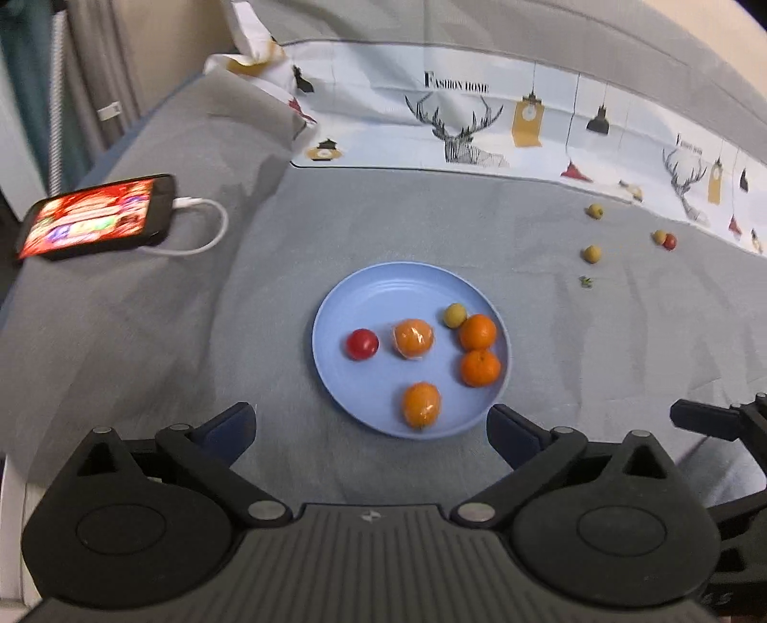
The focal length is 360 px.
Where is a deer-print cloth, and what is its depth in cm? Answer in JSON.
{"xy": [479, 120], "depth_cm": 57.5}
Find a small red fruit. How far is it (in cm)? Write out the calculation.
Pixel: (362, 343)
Edges: (344, 345), (378, 345)
Size in the image = 378 - 344 = 34 px
True size ≈ 3.3 cm
Distance from the camera = focal length · true size / size in the image = 360 · 3.3 / 34 = 34.9 cm
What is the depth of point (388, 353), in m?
0.353
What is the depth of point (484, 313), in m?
0.374
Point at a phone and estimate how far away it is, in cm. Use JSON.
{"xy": [96, 215], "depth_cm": 21.4}
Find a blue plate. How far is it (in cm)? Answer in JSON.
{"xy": [383, 283], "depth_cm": 39.4}
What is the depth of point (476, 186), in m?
0.528
